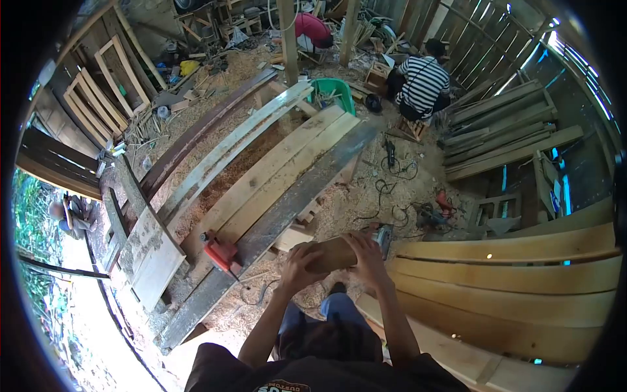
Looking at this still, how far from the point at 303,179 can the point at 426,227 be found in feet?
3.68

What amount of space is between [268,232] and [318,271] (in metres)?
0.53

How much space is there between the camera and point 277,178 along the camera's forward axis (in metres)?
1.06

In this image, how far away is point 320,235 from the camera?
4.980ft

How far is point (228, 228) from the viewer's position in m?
0.98

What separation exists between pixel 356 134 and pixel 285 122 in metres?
0.92

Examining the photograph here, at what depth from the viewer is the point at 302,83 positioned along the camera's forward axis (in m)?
1.31

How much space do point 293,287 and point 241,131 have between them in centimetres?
100.4

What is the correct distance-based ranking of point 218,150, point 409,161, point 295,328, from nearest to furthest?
point 295,328, point 218,150, point 409,161

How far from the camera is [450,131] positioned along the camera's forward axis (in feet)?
6.04

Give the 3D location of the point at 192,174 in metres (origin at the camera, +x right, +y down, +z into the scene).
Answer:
(-0.781, -0.162, 1.032)

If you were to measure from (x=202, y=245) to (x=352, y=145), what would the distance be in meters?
1.02

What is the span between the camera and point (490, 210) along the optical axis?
1.31 meters

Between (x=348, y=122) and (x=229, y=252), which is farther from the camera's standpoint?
(x=348, y=122)

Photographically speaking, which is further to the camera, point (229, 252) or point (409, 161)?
point (409, 161)

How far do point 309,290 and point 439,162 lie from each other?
5.679 ft

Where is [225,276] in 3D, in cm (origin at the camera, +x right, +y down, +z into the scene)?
(-48.8, 38.2, 89.4)

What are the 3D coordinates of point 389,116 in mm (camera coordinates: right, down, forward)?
(728, -901, 1915)

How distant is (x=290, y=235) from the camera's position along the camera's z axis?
135.6cm

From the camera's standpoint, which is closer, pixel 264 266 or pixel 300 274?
pixel 300 274

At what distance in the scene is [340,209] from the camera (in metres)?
1.58

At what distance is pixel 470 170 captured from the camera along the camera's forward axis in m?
1.50

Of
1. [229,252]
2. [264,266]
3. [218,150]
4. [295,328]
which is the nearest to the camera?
[295,328]
